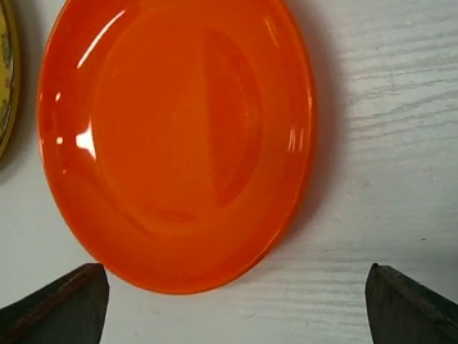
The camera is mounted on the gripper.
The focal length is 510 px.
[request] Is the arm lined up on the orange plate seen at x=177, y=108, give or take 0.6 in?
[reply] no
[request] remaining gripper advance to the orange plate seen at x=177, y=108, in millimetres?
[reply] roughly 98 mm
